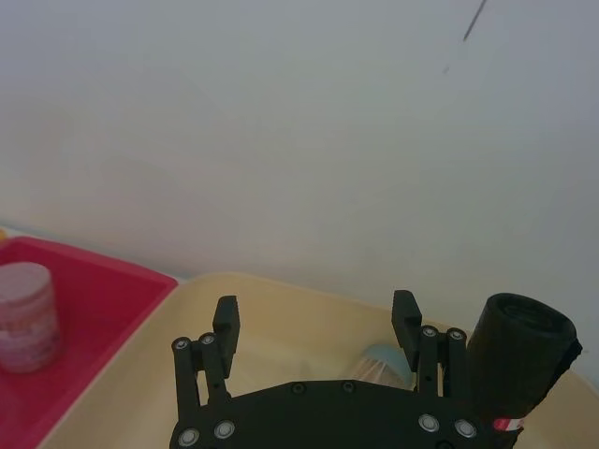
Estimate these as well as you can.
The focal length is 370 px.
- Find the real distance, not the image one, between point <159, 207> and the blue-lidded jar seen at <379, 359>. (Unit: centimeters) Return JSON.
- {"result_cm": 28.4}
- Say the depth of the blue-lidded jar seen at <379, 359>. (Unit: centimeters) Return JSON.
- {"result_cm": 33.0}
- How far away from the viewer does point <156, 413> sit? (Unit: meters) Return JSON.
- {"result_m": 0.291}
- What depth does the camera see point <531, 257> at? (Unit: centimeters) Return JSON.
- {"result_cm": 35.4}
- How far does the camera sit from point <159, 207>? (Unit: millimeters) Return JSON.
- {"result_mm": 416}
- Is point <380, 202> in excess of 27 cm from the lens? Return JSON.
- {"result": true}
